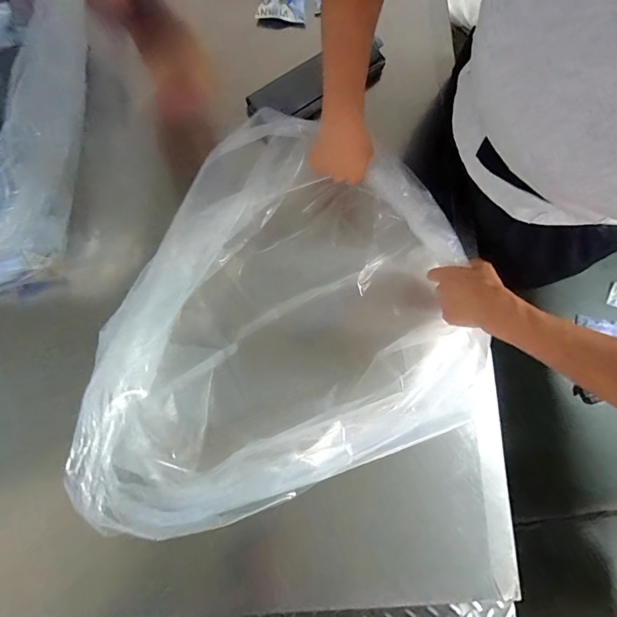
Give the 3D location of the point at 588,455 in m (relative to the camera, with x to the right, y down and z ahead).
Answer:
(1.023, 0.530, 1.475)

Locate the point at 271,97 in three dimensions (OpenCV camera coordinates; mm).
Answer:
(-60, -344, 595)

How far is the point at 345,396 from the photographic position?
58.4cm

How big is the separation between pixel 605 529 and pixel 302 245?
4.848ft

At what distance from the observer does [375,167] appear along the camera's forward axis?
1.702 feet

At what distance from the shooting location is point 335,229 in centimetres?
59.5

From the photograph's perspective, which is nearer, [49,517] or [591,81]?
[591,81]

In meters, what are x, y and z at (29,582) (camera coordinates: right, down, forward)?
(-0.404, 0.392, 0.593)

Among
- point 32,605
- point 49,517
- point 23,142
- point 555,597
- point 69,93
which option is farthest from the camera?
point 555,597

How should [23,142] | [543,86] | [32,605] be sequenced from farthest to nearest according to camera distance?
[32,605], [23,142], [543,86]

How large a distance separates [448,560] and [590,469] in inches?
47.95

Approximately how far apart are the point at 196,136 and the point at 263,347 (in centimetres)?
78.3

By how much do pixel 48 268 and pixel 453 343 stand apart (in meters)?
0.62

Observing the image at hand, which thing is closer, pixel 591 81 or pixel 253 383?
pixel 591 81

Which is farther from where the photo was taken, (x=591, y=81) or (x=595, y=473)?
(x=595, y=473)

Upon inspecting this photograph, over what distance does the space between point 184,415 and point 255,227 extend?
11.53 inches

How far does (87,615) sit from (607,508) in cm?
150.9

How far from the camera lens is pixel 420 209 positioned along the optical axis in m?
0.52

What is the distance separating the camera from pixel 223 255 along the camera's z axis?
558mm

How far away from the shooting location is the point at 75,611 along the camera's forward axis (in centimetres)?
57.2

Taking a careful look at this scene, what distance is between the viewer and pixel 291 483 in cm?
49.8

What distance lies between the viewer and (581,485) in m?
1.41

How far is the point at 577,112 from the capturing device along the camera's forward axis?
0.669ft
